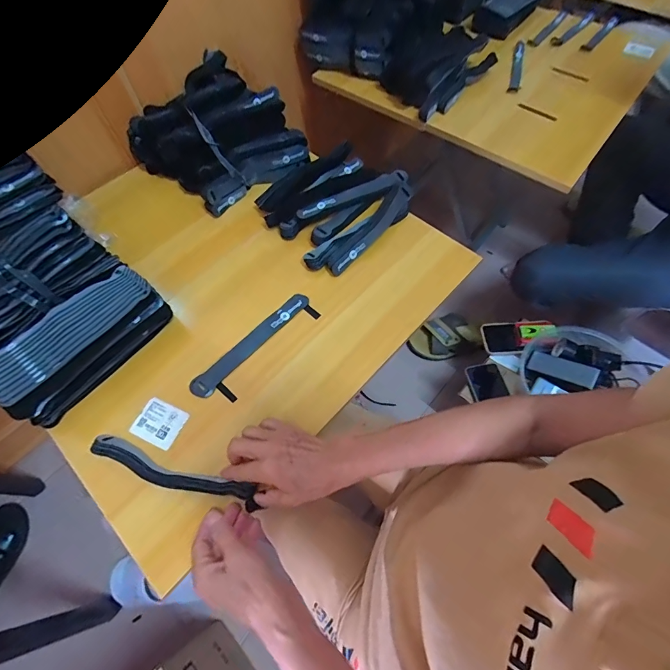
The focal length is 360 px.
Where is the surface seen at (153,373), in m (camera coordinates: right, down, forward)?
(-0.336, 0.072, 0.668)

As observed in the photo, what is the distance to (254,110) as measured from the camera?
0.620 meters

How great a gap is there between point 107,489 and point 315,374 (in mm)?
336

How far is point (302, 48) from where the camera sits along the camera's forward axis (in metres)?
0.774

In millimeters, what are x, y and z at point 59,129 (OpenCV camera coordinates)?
(-448, -333, 586)

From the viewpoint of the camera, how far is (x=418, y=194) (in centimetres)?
116.9

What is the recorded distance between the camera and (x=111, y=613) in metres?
0.788

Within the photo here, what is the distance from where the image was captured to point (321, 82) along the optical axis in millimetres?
802

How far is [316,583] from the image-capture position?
1.456ft

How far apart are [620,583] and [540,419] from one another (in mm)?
180

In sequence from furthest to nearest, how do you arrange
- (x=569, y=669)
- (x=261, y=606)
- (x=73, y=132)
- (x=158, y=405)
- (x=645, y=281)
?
(x=645, y=281) → (x=73, y=132) → (x=158, y=405) → (x=261, y=606) → (x=569, y=669)

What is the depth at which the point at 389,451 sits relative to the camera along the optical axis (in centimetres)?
38.2

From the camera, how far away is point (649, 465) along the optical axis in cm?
21.5

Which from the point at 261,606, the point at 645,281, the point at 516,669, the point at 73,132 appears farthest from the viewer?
the point at 645,281

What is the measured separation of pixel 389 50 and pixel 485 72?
218mm

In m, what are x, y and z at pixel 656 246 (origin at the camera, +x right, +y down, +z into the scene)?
(0.672, -0.186, 0.755)

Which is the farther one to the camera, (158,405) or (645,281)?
(645,281)

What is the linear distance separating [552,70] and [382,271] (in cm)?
64.3

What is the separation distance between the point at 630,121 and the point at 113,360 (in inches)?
48.64

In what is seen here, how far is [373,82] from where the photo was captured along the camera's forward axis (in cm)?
75.9

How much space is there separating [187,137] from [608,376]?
913 mm

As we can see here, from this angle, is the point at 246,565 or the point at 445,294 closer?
the point at 246,565
